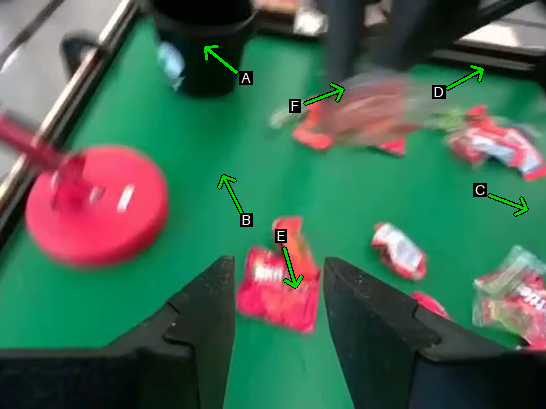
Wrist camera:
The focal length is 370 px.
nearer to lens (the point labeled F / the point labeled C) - the point labeled F
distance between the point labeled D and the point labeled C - 30.4 cm
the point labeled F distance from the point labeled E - 27.0 cm
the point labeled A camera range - 45.3 cm
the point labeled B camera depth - 46.0 cm
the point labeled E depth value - 37.8 cm
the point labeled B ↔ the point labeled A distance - 16.2 cm
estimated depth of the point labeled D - 67.5 cm
